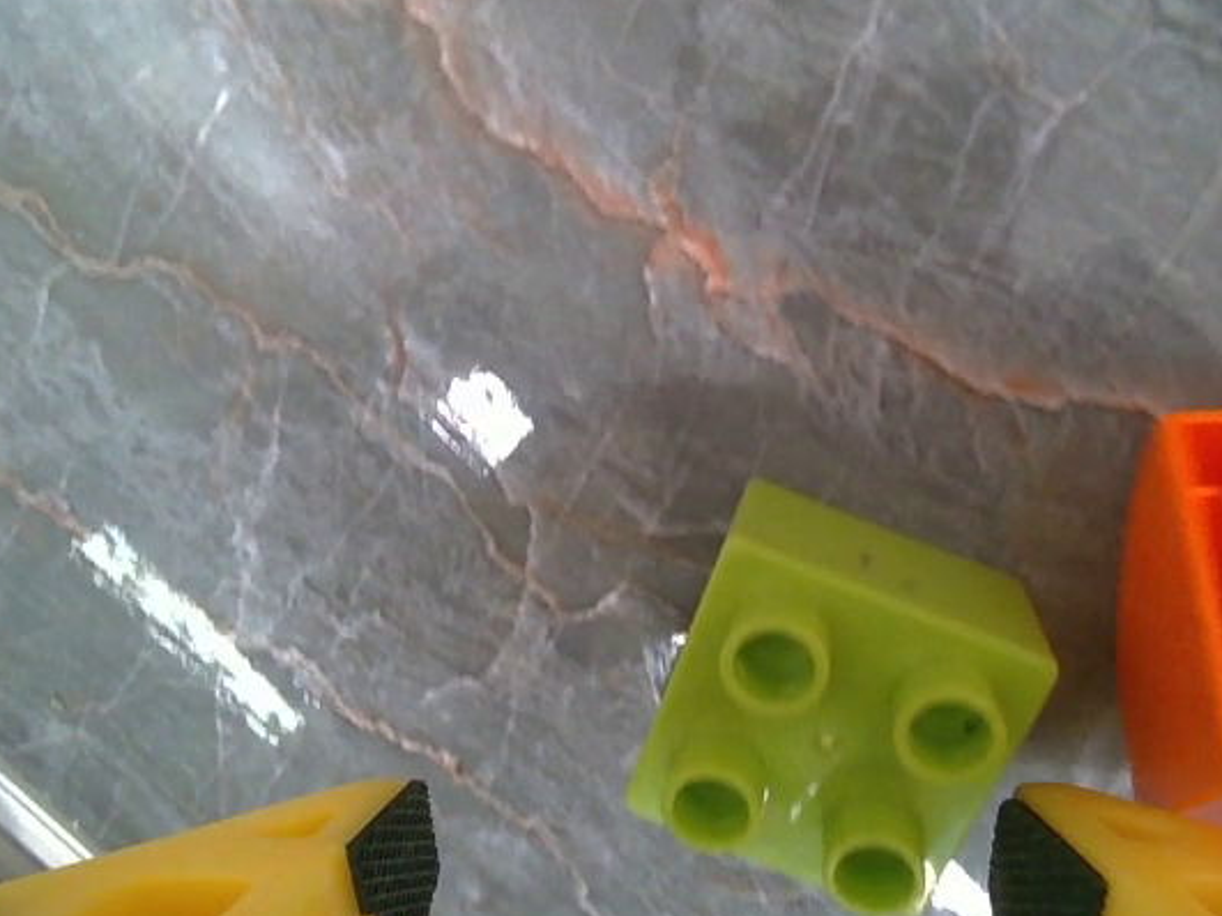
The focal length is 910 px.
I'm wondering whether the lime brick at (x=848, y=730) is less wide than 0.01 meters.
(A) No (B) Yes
A

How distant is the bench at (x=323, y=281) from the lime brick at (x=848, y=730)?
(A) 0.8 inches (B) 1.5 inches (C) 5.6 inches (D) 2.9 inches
D

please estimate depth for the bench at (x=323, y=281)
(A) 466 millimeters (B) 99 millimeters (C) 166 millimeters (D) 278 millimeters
B

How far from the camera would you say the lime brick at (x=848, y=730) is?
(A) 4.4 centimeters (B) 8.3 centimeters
B

